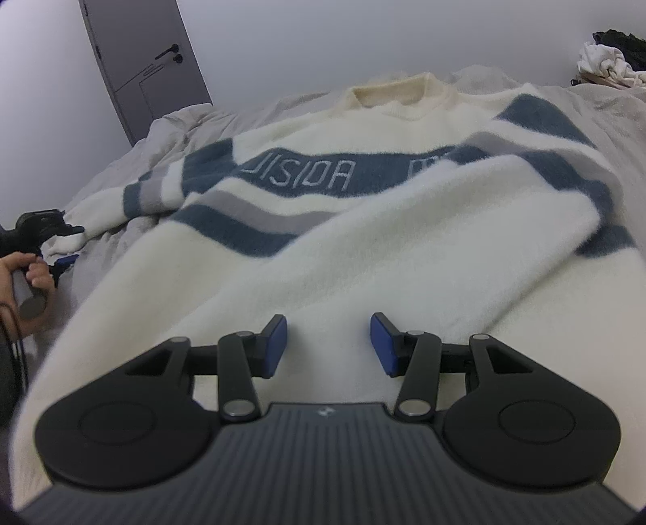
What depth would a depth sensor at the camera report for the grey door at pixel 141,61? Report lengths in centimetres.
120.8 cm
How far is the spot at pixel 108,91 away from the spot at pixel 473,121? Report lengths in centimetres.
221.6 cm
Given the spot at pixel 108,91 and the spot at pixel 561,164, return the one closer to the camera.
the spot at pixel 561,164
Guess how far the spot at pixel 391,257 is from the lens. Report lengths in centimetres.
17.5 cm
